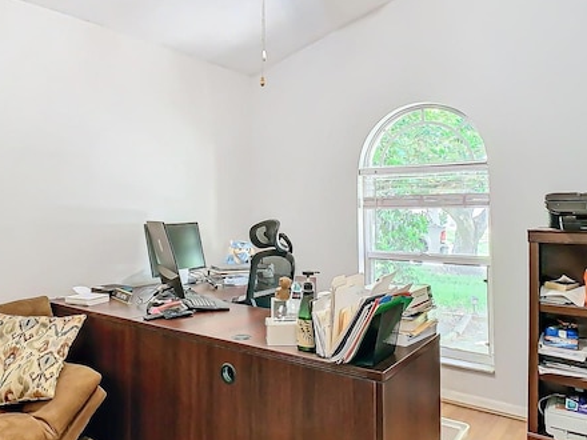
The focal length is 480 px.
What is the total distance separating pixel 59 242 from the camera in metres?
2.84

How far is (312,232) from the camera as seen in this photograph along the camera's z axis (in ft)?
13.2

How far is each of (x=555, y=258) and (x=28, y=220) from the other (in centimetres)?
315

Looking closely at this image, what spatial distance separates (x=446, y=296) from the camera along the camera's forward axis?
11.8 feet

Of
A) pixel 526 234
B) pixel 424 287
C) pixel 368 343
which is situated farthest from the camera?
pixel 526 234

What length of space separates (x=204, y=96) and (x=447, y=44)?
185 cm

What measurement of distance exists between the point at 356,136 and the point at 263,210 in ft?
3.54

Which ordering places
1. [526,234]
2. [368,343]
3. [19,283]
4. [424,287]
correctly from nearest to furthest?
[368,343], [424,287], [19,283], [526,234]

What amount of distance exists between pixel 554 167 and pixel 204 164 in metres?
2.46

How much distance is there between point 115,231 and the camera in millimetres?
3174

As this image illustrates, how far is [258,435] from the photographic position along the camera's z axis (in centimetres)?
184

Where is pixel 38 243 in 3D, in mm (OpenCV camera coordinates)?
(-1503, 137, 2724)

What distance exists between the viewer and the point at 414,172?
3.66 meters

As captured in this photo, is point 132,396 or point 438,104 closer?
point 132,396

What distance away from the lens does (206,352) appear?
1.98m

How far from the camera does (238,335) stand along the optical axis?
199 centimetres

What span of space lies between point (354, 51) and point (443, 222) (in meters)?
1.47

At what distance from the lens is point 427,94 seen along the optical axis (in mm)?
3475

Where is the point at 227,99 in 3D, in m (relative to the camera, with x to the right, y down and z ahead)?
(-0.57, -1.04, 4.10)

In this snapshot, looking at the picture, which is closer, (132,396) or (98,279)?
(132,396)

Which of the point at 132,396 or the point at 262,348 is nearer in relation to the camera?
the point at 262,348

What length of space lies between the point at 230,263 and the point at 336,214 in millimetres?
951

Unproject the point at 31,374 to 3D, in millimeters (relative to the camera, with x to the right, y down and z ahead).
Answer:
(-1173, 689, 2068)
